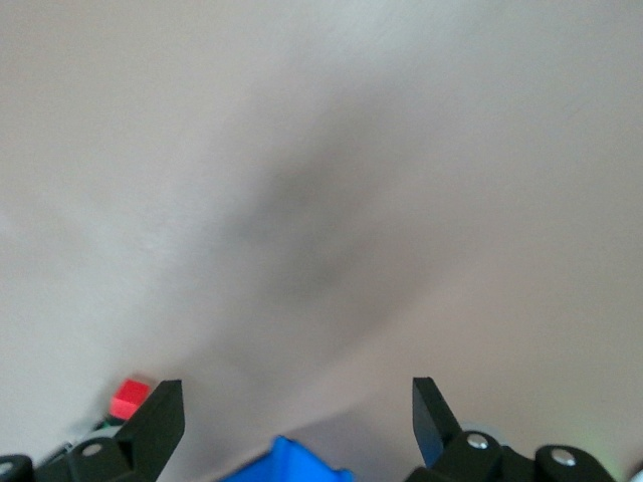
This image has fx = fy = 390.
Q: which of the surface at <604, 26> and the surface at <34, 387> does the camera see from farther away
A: The surface at <34, 387>
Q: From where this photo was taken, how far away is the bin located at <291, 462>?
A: About 21.4 inches
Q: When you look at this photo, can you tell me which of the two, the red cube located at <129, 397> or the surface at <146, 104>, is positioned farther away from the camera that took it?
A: The red cube located at <129, 397>
